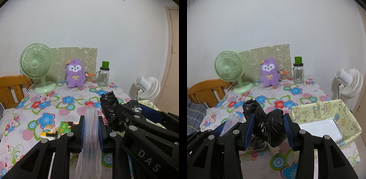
(1) Is the spot at column 275, row 85 more than 100 centimeters from where the picture was taken?
A: Yes
B: No
Solution: B
(2) Which is at a greater distance from the camera, the yellow-green fabric box at column 324, row 113 or the spot at column 244, row 52?
A: the yellow-green fabric box at column 324, row 113
B: the spot at column 244, row 52
Solution: B
(3) Estimate how far from the lens the spot at column 227, row 36 is.
A: 91.3 centimeters
B: 53.7 centimeters
Solution: B
